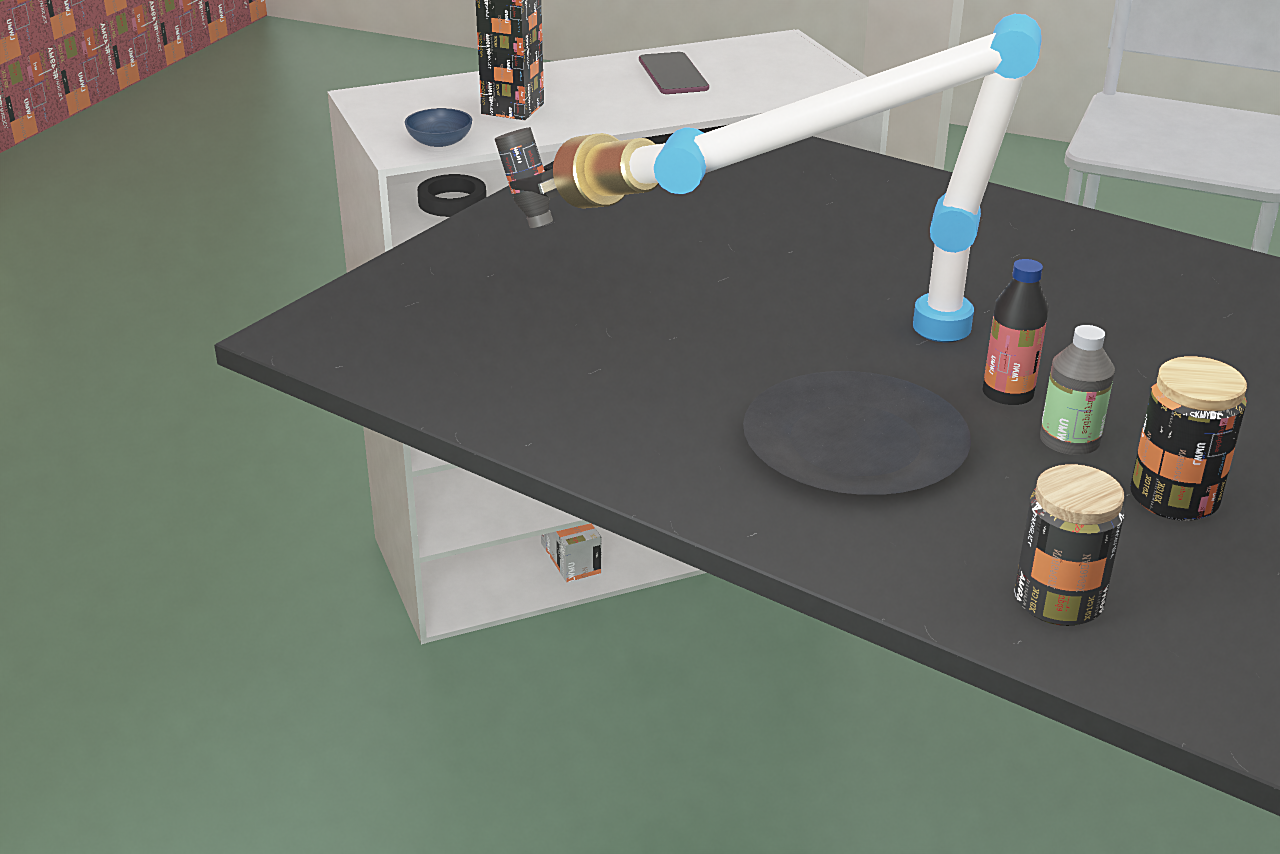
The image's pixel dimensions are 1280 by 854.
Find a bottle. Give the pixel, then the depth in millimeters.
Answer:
(1078, 394), 1600 millimeters

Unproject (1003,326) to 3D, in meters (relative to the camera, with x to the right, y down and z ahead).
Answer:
(0.390, -0.108, 1.677)

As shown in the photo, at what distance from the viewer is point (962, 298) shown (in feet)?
5.999

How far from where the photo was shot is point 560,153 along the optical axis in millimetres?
1774

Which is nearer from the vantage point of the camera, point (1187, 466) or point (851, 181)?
point (1187, 466)

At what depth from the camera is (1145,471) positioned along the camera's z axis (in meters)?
1.538

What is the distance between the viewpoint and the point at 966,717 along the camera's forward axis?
246.3 centimetres

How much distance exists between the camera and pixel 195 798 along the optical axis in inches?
90.90

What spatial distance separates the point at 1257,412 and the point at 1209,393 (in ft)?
0.913

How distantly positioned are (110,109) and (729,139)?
11.201 ft

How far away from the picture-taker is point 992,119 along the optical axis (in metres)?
1.689

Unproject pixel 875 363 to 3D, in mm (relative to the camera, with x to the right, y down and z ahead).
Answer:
(270, -73, 1793)

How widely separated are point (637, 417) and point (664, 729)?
34.88 inches

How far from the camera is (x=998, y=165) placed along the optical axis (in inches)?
168.08

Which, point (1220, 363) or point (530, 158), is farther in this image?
point (530, 158)

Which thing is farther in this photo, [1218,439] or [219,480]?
[219,480]

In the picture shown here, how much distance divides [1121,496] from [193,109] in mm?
3777

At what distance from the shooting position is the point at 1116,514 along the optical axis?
4.431ft
